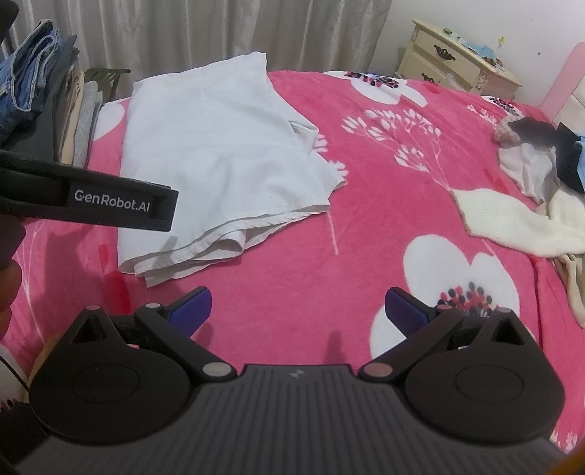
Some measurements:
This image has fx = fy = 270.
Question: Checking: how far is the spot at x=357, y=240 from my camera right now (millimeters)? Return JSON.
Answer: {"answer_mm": 279}

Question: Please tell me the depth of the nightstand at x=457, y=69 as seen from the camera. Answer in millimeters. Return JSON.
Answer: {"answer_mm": 1006}

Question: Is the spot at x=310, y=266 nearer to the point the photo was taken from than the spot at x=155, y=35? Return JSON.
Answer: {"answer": true}

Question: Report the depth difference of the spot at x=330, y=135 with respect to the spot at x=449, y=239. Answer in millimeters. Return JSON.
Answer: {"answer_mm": 63}

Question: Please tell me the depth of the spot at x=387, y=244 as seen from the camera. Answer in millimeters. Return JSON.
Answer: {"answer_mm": 283}

